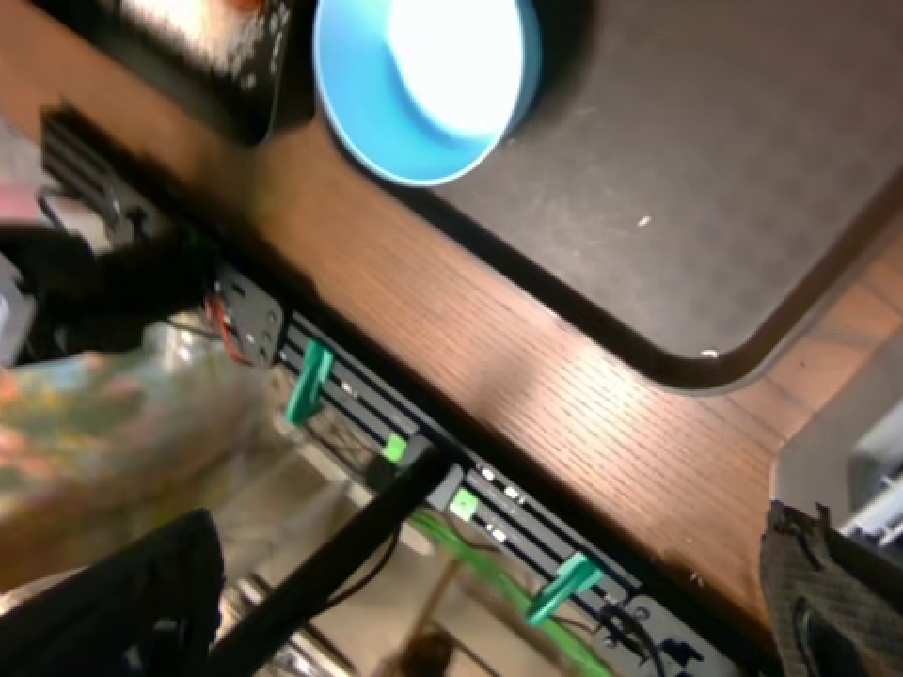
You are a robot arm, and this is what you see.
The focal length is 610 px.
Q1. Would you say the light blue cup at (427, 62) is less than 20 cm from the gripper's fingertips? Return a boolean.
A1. False

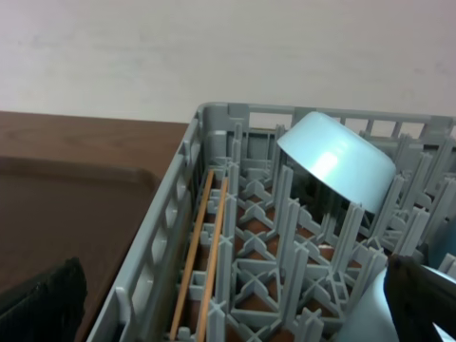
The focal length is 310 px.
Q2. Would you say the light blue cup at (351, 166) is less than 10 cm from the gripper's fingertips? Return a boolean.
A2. False

